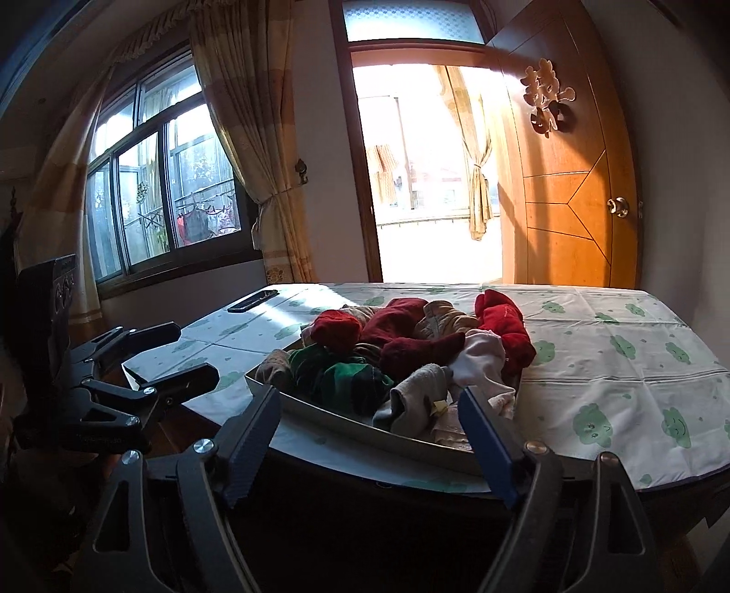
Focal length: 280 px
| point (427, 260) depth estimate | 293 centimetres |
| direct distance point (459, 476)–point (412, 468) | 4 centimetres |
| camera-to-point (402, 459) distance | 22 centimetres |
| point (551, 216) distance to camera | 96 centimetres |
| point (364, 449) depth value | 24 centimetres |
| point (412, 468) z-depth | 21 centimetres |
